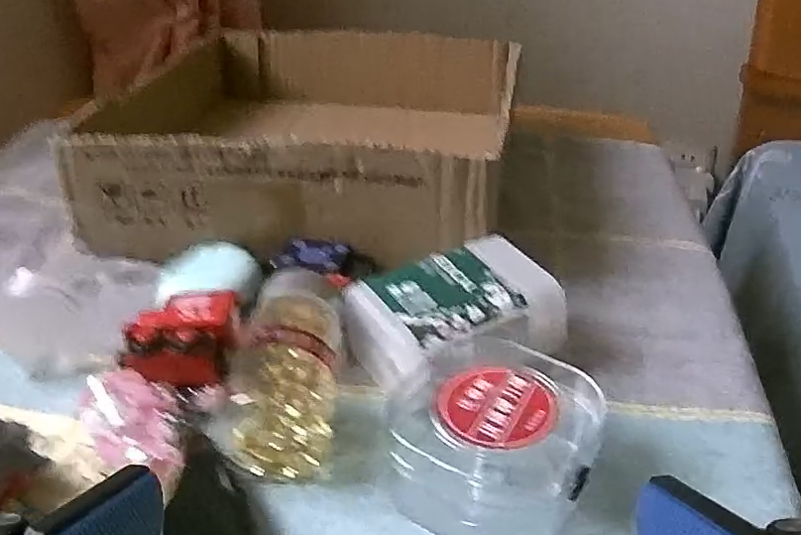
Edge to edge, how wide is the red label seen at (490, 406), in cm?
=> roughly 4.5 cm
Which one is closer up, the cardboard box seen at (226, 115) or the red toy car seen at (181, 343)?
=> the red toy car
